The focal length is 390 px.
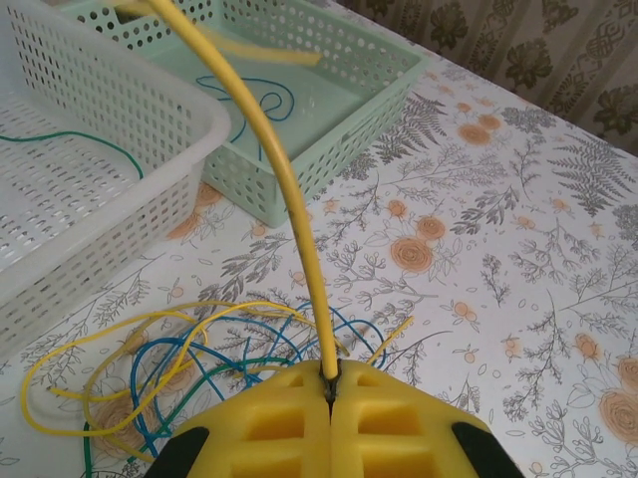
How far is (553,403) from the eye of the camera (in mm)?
289

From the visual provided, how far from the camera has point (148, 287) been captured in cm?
31.1

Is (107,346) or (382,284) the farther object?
(382,284)

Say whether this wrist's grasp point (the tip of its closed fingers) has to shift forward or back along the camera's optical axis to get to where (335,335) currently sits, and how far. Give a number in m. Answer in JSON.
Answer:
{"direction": "forward", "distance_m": 0.209}

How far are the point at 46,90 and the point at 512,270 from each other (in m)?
0.502

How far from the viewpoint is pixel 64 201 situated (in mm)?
348

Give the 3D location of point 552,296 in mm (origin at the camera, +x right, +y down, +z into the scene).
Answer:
(208, 51, 347)

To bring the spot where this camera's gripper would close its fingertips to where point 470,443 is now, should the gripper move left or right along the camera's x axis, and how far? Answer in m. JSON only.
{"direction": "right", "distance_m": 0.020}

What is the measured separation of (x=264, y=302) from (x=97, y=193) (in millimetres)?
193

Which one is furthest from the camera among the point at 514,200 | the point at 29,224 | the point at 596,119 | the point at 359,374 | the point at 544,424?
the point at 596,119

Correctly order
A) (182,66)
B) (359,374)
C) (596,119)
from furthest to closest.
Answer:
(596,119) → (182,66) → (359,374)

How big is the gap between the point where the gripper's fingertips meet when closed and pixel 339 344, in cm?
21.1

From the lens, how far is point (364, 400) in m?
0.071

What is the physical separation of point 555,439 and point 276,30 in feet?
1.750

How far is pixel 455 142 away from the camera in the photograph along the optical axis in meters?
0.467

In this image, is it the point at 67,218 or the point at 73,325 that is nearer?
the point at 73,325

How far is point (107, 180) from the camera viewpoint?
36.6 centimetres

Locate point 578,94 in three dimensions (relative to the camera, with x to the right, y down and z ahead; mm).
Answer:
(362, -206, 543)

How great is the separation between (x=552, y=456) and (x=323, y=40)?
478 millimetres

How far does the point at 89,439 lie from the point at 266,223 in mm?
206

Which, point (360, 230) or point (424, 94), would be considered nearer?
point (360, 230)

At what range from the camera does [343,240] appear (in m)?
0.361

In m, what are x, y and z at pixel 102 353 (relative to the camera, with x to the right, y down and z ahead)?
(-0.158, 0.081, 0.276)

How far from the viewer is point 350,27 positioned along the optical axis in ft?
1.465

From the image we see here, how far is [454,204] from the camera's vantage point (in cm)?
40.4

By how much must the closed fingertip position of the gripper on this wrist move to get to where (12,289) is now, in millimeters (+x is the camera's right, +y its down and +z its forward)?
(-153, -10, 94)

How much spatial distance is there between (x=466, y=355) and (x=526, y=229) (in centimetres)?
16.5
